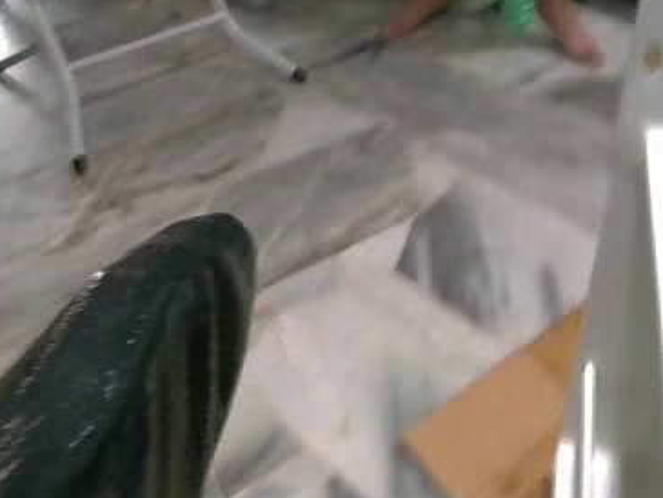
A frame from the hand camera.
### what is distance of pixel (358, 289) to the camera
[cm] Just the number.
123.7

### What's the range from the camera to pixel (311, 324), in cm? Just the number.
119.0

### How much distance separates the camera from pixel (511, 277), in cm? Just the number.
122.1

